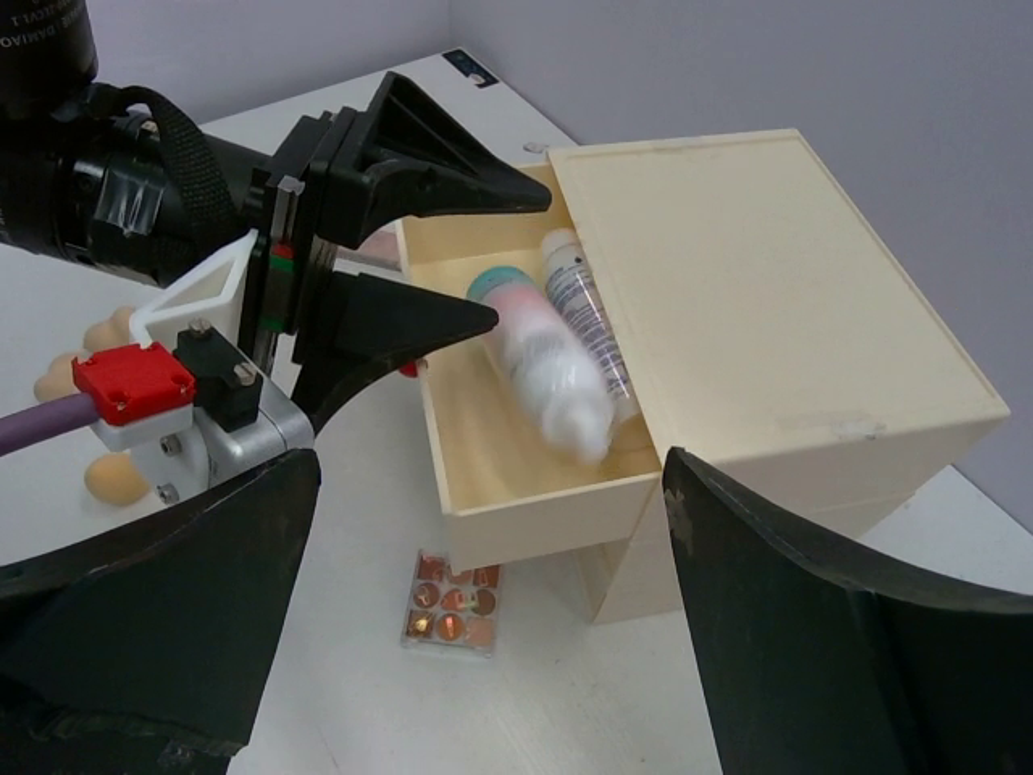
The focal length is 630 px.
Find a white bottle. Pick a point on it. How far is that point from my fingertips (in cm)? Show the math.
Where the fingertips would meet: pixel (490, 467), depth ≈ 14.9 cm
White bottle: pixel (546, 364), depth ≈ 31.6 cm
Forward = object depth − fingertip depth = 31.6 − 14.9 = 16.7 cm
Right of the fingertips ≈ 2.1 cm
Down from the fingertips ≈ -3.3 cm
Distance = √(forward² + right² + down²) = √(16.7² + 2.1² + (-3.3)²) = 17.2 cm
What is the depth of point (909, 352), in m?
0.307
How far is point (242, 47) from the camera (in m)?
0.798
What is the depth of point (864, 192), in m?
0.514
